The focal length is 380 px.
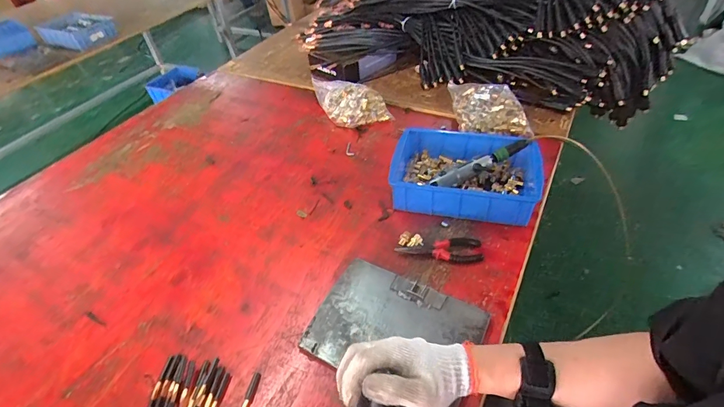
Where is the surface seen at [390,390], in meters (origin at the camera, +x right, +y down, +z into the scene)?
(0.029, 0.192, 0.389)

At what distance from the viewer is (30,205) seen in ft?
3.027

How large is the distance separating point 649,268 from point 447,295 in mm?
1381

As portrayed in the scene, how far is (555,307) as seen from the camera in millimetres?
1493

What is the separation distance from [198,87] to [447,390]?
4.227 ft

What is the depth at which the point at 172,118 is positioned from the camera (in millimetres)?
1196

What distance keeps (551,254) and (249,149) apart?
132.3 centimetres

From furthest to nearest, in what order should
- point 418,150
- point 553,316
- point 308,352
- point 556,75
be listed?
point 553,316 → point 556,75 → point 418,150 → point 308,352

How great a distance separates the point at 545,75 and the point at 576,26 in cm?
15.1

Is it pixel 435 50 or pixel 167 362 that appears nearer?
pixel 167 362

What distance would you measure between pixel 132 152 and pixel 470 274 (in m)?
0.961

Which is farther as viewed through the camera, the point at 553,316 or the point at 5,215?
the point at 553,316

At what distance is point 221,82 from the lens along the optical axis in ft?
4.528

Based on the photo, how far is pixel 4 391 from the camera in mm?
626

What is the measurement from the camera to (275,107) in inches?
47.80

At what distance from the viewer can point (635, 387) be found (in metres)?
0.394

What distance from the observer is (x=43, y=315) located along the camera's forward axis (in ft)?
2.363

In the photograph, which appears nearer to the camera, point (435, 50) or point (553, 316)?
point (435, 50)

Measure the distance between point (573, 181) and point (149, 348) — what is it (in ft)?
6.354

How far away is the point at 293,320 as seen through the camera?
0.652 metres

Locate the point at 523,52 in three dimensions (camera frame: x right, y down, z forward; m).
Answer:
(0.468, -0.439, 1.107)

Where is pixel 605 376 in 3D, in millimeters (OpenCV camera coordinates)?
(261, 186, 406)

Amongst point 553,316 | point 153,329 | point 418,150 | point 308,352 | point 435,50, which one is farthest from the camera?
point 553,316
